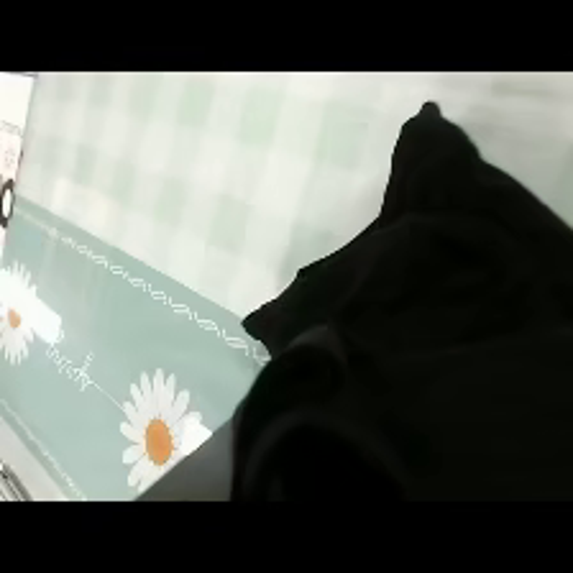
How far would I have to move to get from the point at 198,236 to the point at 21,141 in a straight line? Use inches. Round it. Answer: 15 inches
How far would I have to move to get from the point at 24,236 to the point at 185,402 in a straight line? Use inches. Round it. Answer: 14 inches
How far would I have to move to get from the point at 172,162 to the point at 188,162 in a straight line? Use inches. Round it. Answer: 1 inch
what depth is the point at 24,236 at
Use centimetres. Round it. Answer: 72 centimetres
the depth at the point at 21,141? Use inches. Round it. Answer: 29 inches
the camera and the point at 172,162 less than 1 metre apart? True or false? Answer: True
